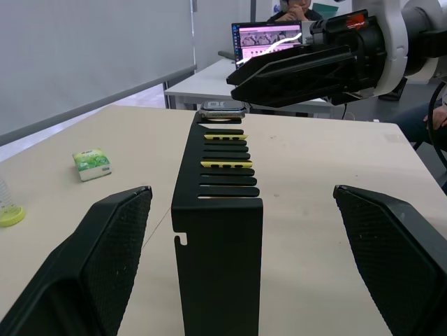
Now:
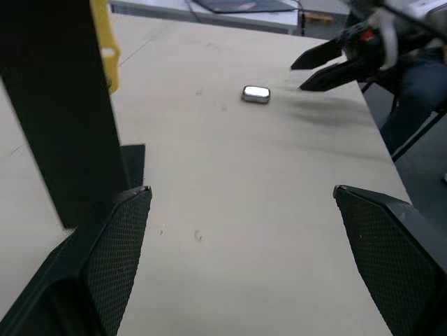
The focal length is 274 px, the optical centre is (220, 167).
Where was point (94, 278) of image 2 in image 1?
on the gripper
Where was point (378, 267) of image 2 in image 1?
on the gripper
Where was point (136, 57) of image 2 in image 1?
hidden
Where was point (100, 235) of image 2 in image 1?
on the gripper
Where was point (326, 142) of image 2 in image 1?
hidden
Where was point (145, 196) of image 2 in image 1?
on the gripper
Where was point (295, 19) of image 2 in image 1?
hidden
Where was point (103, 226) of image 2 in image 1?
on the gripper
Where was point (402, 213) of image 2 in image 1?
on the gripper
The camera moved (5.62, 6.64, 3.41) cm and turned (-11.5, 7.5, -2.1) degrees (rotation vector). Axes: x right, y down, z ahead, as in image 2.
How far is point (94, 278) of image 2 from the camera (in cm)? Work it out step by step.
In image 1: it moves with the camera, so can't triangulate
Depth by eye ≈ 5.9 cm
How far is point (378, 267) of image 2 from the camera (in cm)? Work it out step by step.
In image 1: it moves with the camera, so can't triangulate
Depth by eye ≈ 7.5 cm
